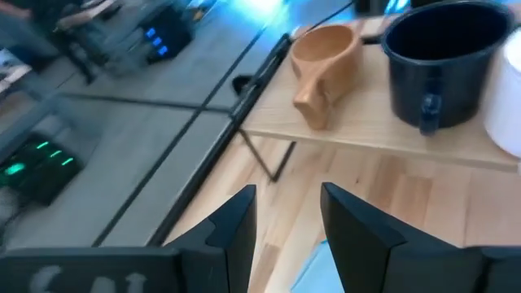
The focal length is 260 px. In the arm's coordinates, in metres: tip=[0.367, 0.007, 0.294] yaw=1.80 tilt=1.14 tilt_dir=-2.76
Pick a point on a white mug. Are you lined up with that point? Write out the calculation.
White mug: at (508, 97)
Going straight down, the gripper lands: below the image
Gap right in the image ≈ 0.160 m
Gap up in the image ≈ 0.105 m
Image right, in the arm's axes = (cos(yaw), sin(yaw)) = (cos(1.80), sin(1.80)) = (-0.227, 0.974)
Image up, in the arm's axes = (-sin(yaw), cos(yaw)) = (-0.974, -0.227)
Move = gap right * image right + gap up * image up = 0.160 * (-0.227, 0.974) + 0.105 * (-0.974, -0.227) = (-0.139, 0.132) m
Target = tip + move = (0.367, 0.007) + (-0.139, 0.132) = (0.228, 0.139) m
Length of the move = sqrt((-0.139)^2 + 0.132^2) = 0.192 m
Lined up (within 0.02 m)? 0.192 >= 0.02, so no
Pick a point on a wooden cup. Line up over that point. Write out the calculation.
Wooden cup: at (326, 60)
Going straight down, the gripper lands: below the image
Gap right in the image ≈ 0.043 m
Gap up in the image ≈ 0.232 m
Image right, in the arm's axes = (cos(yaw), sin(yaw)) = (cos(1.80), sin(1.80)) = (-0.227, 0.974)
Image up, in the arm's axes = (-sin(yaw), cos(yaw)) = (-0.974, -0.227)
Move = gap right * image right + gap up * image up = 0.043 * (-0.227, 0.974) + 0.232 * (-0.974, -0.227) = (-0.236, -0.011) m
Target = tip + move = (0.367, 0.007) + (-0.236, -0.011) = (0.131, -0.004) m
Length of the move = sqrt((-0.236)^2 + (-0.011)^2) = 0.236 m
Lined up before moving (within 0.02 m)? 0.236 >= 0.02, so no
